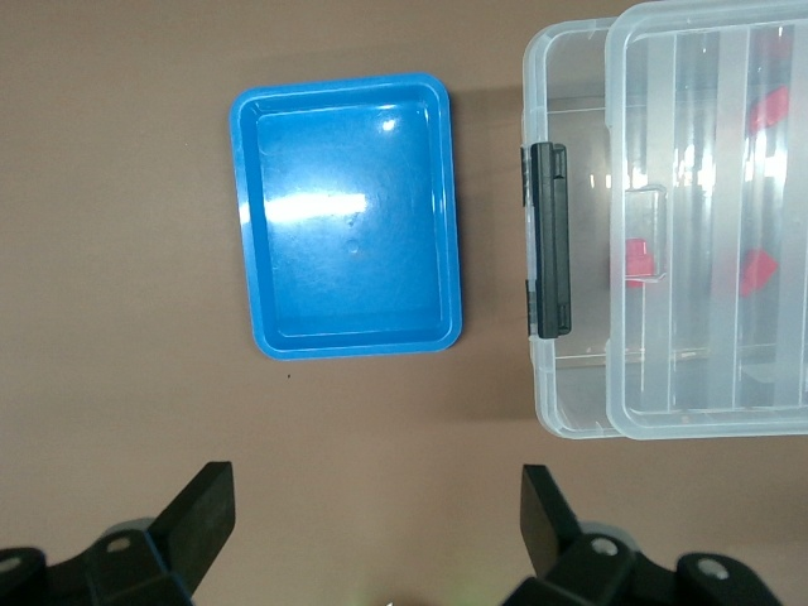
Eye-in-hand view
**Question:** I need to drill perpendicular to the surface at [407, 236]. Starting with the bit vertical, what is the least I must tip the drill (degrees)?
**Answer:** 0

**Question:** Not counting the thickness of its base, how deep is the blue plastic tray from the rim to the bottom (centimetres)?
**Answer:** 2.8

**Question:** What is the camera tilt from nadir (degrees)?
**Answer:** 8

